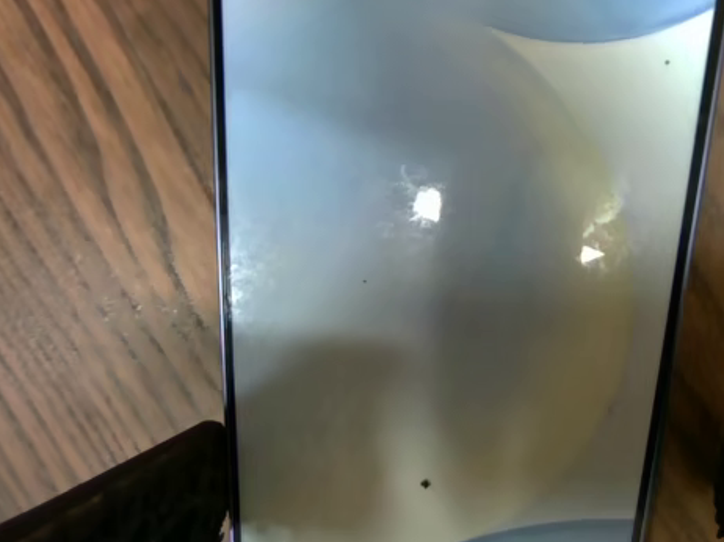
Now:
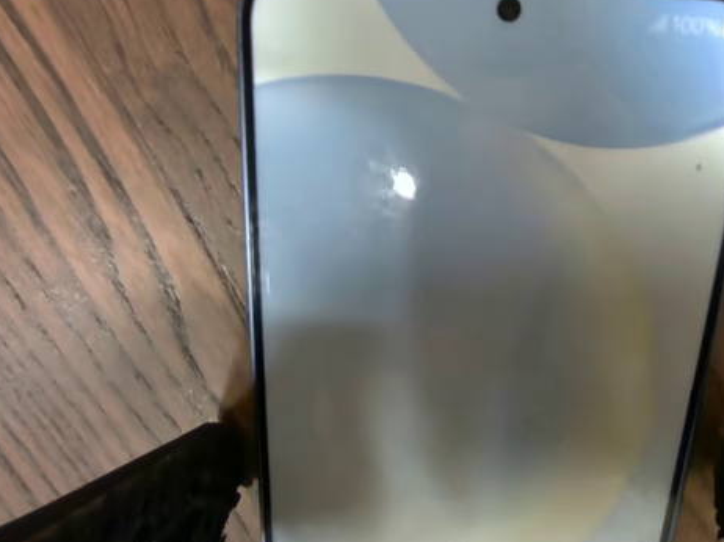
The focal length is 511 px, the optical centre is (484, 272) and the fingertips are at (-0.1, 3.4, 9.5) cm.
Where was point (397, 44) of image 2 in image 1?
out of view
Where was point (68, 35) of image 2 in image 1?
out of view
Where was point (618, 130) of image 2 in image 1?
[583, 23]
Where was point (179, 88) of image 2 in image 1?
out of view
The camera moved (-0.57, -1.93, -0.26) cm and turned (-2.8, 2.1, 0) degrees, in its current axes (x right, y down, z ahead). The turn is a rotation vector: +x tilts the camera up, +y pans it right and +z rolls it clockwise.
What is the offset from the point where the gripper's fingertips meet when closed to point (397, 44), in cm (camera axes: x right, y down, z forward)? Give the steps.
In image 1: out of view, so can't triangulate
Depth ≈ 7.7 cm
Right of the camera = (x − centre x) × depth ÷ focal length = (397 − 484) × 7.7 ÷ 511 = -1.3 cm
Down from the camera = (y − centre y) × depth ÷ focal length = (44 − 272) × 7.7 ÷ 511 = -3.4 cm
Offset = (right, down, depth) − fingertips = (-1.3, -3.4, 7.7) − (-0.1, 3.4, 9.5) = (-1.2, -6.8, -1.8) cm
Between the fingers? no
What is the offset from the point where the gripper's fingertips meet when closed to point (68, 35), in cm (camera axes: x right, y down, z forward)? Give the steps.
In image 1: out of view, so can't triangulate
Depth ≈ 7.8 cm
Right of the camera = (x − centre x) × depth ÷ focal length = (68 − 484) × 7.8 ÷ 511 = -6.3 cm
Down from the camera = (y − centre y) × depth ÷ focal length = (35 − 272) × 7.8 ÷ 511 = -3.6 cm
Offset = (right, down, depth) − fingertips = (-6.3, -3.6, 7.8) − (-0.1, 3.4, 9.5) = (-6.2, -7.0, -1.7) cm
Between the fingers? no
